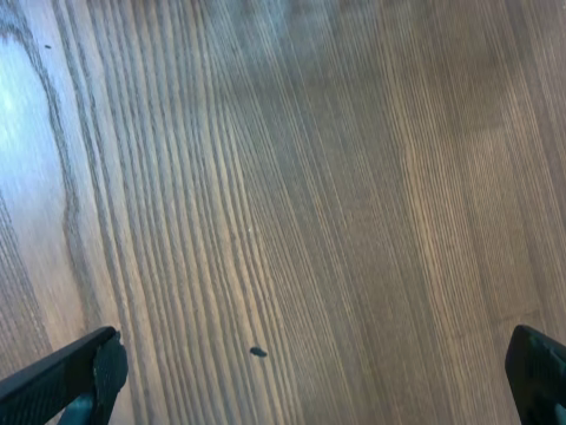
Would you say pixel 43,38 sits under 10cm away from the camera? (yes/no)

no

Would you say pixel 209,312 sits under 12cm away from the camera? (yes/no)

no

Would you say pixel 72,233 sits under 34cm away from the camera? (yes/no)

yes

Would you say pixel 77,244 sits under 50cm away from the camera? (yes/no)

yes

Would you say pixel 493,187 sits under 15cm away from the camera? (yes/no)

no

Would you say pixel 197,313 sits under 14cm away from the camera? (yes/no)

no

